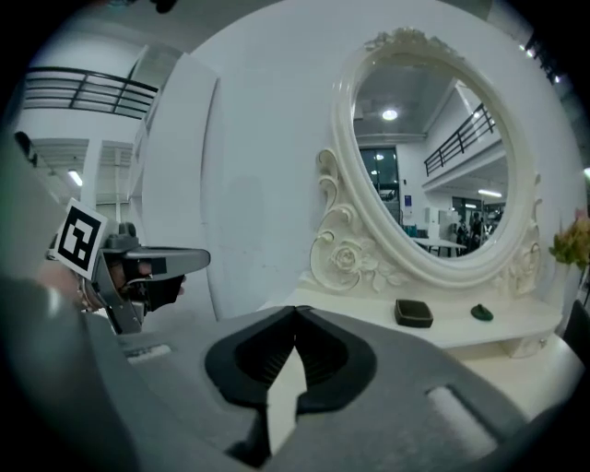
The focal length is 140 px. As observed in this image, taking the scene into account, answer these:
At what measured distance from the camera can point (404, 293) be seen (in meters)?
0.241

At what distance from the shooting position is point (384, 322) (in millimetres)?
201

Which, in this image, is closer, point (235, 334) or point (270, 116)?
point (235, 334)

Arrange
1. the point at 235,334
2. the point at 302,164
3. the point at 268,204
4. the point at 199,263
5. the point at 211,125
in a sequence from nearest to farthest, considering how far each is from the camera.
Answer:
the point at 235,334 < the point at 199,263 < the point at 302,164 < the point at 268,204 < the point at 211,125

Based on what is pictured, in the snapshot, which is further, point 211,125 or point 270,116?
point 211,125

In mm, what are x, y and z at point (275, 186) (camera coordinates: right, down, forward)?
(-63, -142, 389)

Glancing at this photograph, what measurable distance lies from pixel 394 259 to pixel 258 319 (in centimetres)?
27.5

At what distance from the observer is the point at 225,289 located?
54.3 centimetres

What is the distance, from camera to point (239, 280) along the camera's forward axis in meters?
0.496

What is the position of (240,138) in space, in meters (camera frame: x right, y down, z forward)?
(-0.206, -0.352, 0.426)

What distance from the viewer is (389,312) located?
22.6 centimetres

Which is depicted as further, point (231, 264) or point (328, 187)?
point (231, 264)

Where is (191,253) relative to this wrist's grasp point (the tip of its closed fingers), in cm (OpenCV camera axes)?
(-12.3, -3.1, 4.0)

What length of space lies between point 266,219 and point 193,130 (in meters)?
0.566

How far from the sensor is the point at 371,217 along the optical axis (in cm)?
24.6

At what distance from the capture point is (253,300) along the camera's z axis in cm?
47.5

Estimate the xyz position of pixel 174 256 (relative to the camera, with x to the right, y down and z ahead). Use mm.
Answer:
(-140, 25, 128)

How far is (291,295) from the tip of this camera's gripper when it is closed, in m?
0.237

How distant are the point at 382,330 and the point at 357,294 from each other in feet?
0.829

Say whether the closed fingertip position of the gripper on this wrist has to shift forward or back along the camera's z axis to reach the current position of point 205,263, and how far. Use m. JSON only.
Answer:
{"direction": "forward", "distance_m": 0.055}

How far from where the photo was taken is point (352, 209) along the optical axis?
0.265 meters

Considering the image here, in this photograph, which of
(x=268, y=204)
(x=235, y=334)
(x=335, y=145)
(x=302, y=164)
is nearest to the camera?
(x=235, y=334)

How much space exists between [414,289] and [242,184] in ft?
1.824

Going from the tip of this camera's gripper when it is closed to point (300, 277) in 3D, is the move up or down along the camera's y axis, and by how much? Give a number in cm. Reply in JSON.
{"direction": "down", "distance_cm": 5.2}

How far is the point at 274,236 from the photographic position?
1.334ft

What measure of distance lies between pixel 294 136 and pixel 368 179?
24.6 cm

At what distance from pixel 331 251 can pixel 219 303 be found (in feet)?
1.980
